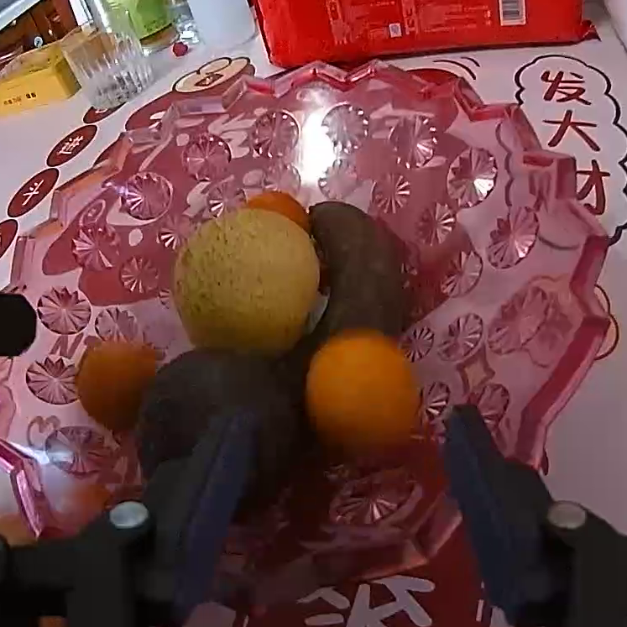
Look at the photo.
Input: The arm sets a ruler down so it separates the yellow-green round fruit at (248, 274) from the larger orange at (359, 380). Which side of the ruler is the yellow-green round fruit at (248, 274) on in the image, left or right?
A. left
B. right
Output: A. left
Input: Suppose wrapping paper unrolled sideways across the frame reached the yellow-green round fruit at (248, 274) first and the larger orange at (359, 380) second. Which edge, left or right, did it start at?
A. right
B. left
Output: B. left
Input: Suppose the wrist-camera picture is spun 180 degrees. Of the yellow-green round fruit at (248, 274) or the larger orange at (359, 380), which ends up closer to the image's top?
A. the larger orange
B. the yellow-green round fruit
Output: A. the larger orange
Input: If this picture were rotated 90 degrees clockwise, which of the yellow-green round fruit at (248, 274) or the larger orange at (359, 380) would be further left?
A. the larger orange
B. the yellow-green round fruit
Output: A. the larger orange
